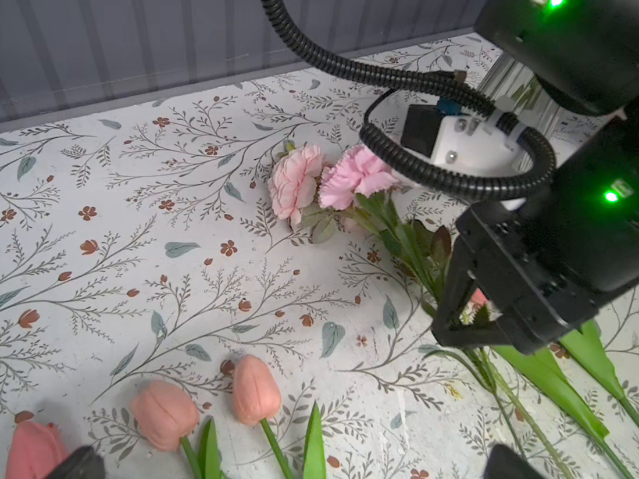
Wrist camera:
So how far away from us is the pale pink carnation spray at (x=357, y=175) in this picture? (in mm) Approx. 361 millimeters
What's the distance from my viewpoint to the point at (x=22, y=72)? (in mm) Approx. 418 millimeters
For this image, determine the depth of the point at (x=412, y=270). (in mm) Approx. 363 millimeters
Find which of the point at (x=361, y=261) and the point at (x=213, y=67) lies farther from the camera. The point at (x=213, y=67)
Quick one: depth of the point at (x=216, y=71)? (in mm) Approx. 545 millimeters
